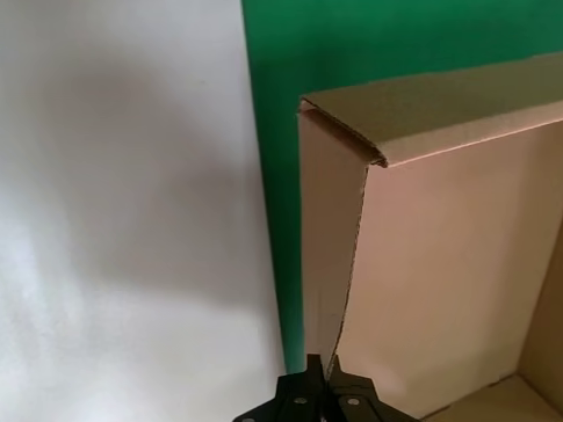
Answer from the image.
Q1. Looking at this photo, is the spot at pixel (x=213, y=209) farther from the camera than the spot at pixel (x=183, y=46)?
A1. yes

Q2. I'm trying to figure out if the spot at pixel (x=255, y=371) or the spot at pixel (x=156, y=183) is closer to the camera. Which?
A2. the spot at pixel (x=156, y=183)

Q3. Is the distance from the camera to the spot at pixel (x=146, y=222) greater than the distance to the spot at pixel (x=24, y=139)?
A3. yes

